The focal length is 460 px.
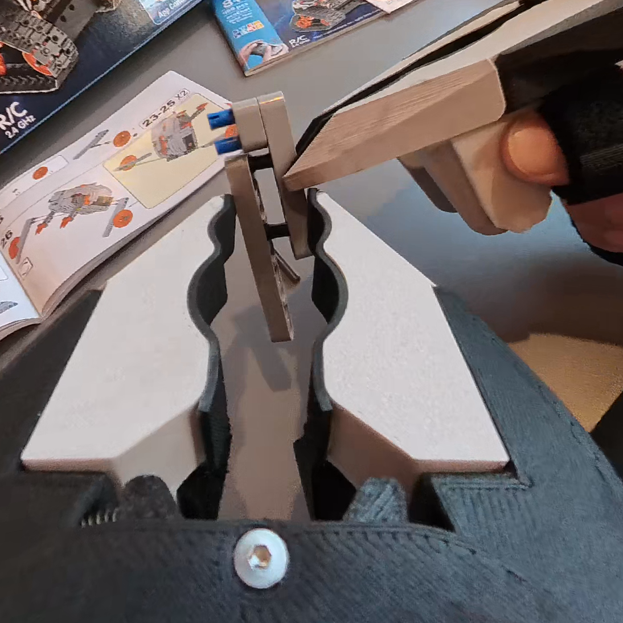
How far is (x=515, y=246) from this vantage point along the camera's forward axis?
220 millimetres

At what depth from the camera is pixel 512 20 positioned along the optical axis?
0.413 feet

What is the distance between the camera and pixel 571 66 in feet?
0.36

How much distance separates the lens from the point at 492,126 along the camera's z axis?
125mm

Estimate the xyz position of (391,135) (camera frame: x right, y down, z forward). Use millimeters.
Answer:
(22, -49, 122)

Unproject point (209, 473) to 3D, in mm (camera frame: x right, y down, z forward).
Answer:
(-44, 65, 204)

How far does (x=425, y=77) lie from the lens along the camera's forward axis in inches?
4.63

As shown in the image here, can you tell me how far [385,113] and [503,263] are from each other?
0.12m

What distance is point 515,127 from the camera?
0.407 feet

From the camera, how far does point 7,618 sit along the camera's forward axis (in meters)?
0.05

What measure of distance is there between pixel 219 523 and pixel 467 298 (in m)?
0.18

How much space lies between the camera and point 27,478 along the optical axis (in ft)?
0.21

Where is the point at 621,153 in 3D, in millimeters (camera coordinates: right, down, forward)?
(77, -41, 117)

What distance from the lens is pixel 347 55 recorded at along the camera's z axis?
11.96 inches

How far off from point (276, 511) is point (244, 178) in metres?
0.13
